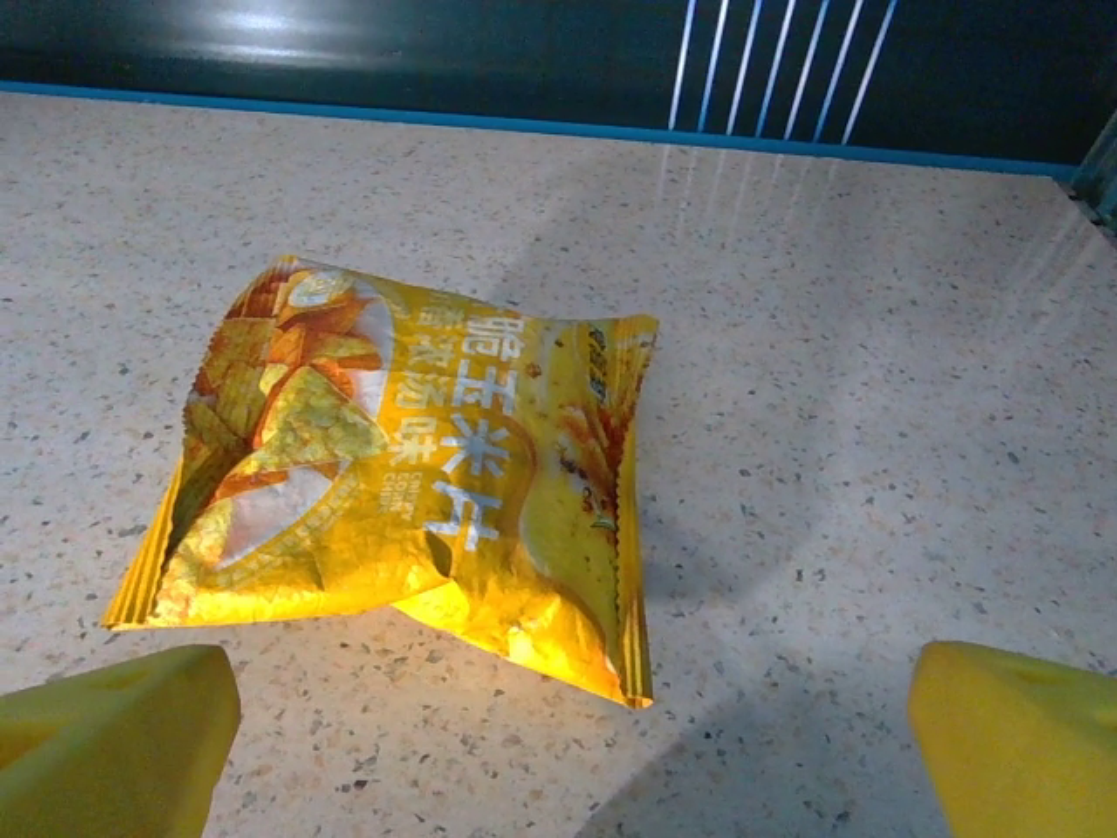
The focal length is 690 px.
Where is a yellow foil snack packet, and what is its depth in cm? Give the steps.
Location: (412, 449)
Opposite edges: (185, 439), (633, 507)
Apparent span = sqrt((633 - 185)^2 + (507 - 439)^2) = 453 px
True span ≈ 11.4 cm
Depth = focal length * true span / apparent span = 690 * 11.4 / 453 = 17.4 cm
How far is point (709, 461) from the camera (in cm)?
23.0
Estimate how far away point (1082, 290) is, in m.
0.319
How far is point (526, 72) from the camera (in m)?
0.415
